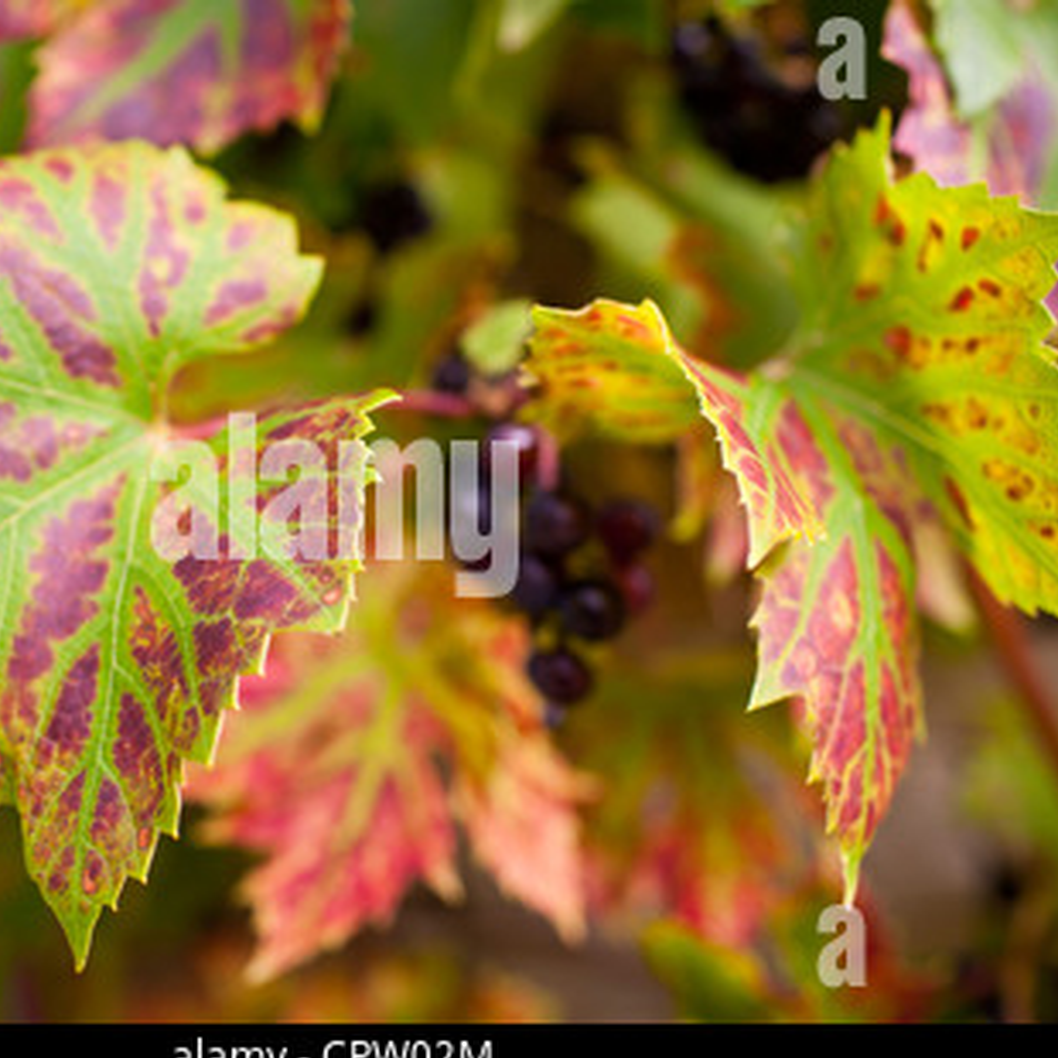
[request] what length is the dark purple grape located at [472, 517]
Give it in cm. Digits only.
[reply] 1.4
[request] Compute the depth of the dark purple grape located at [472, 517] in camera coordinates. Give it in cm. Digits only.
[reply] 34.4
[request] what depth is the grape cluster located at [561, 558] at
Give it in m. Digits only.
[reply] 0.338
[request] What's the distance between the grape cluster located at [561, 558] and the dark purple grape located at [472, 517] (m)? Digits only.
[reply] 0.016
